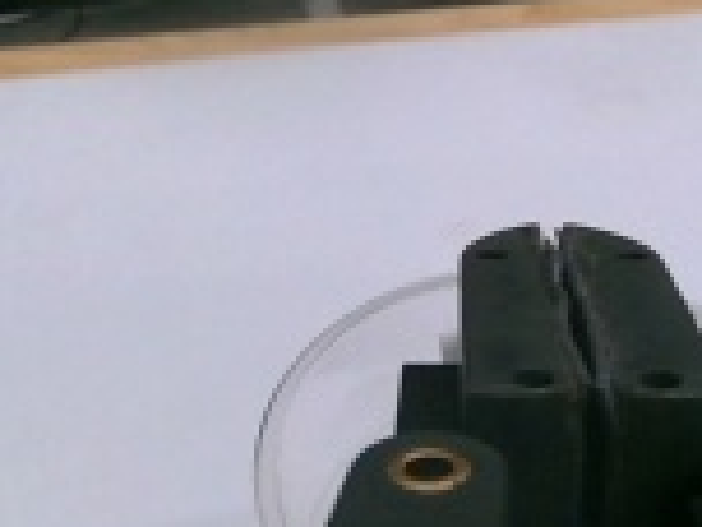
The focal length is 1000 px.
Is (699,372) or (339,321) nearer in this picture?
(699,372)

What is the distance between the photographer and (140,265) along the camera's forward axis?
0.958 feet

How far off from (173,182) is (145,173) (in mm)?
11

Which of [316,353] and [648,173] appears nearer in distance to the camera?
[316,353]

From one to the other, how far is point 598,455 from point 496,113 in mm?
285

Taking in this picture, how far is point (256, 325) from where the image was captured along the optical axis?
0.272 meters

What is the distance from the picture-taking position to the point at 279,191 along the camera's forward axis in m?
0.320

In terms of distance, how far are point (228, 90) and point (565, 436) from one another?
305 mm

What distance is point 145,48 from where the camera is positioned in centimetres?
39.3

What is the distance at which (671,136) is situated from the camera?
343 mm

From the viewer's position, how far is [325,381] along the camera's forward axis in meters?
0.256

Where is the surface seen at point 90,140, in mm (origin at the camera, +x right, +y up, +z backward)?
(-86, 41, -341)

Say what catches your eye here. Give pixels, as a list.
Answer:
- clear dish (320,395)

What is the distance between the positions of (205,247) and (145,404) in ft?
0.202

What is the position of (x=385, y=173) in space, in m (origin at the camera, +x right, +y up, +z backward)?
(0.012, 0.030, -0.327)

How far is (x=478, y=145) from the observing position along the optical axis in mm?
340

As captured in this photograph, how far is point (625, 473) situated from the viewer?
78mm

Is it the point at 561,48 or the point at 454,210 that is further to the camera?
the point at 561,48
